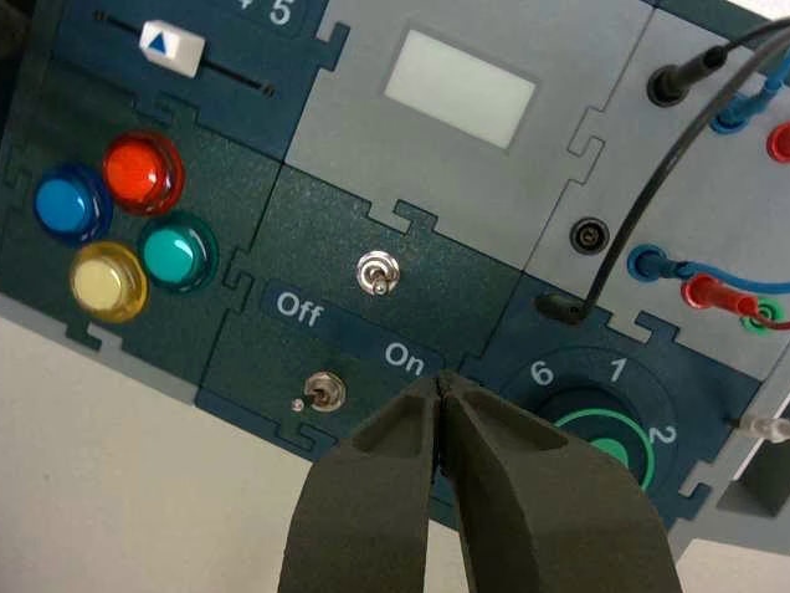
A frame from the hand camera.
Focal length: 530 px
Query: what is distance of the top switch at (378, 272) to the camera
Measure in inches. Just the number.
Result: 8
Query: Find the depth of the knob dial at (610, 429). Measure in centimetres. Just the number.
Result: 19
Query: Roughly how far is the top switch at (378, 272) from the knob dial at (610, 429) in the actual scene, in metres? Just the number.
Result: 0.10
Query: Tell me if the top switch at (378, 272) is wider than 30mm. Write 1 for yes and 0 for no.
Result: 0
